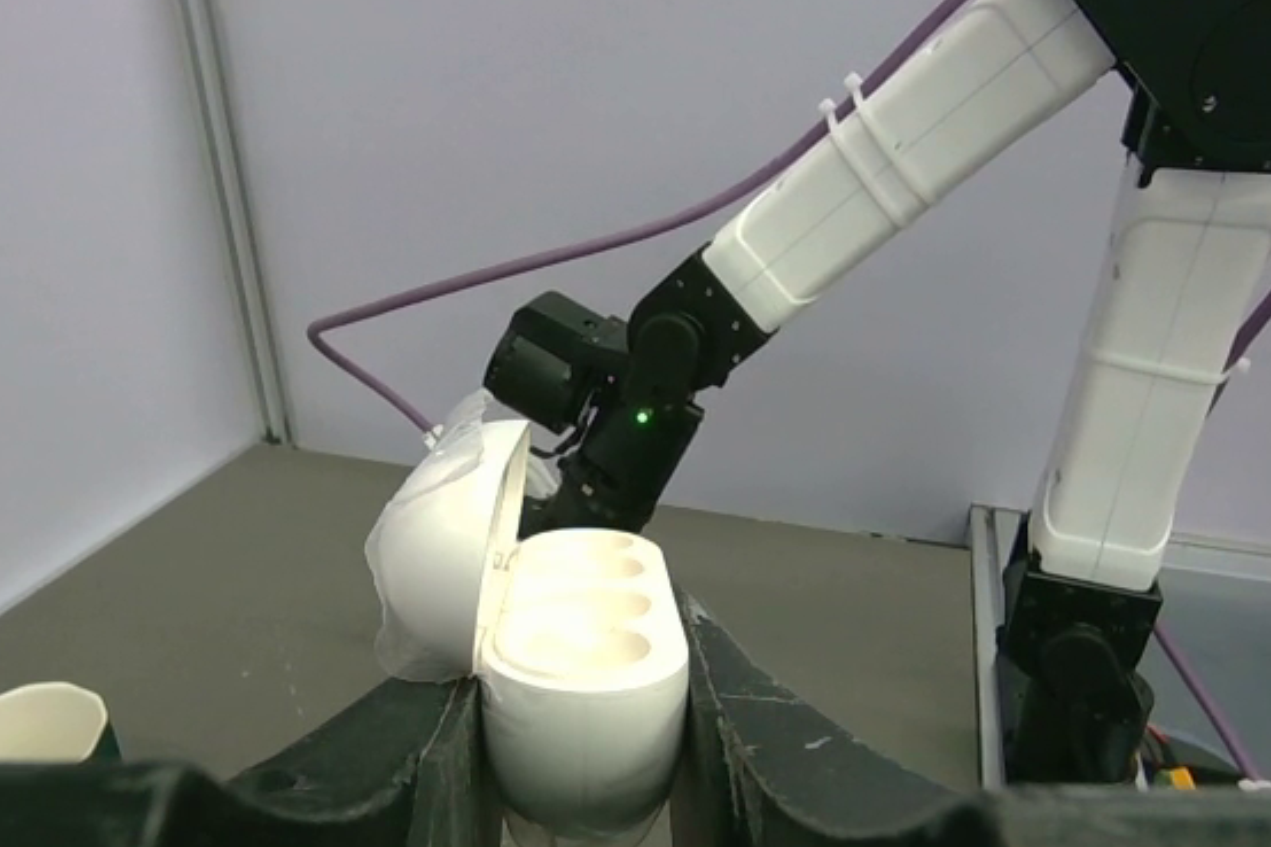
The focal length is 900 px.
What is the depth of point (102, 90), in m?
0.74
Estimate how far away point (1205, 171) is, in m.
0.35
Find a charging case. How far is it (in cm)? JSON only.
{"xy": [560, 616], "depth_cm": 11.2}
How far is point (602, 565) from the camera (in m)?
0.13
